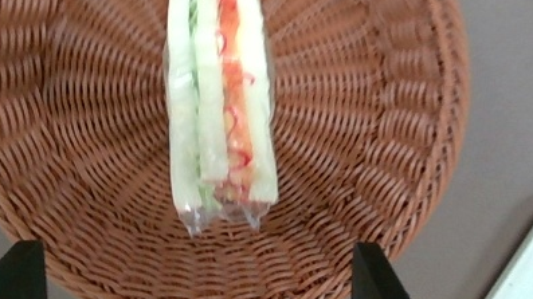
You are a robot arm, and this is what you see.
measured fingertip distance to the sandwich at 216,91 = 81 mm
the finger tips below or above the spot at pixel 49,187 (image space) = below
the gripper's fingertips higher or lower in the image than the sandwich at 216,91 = lower
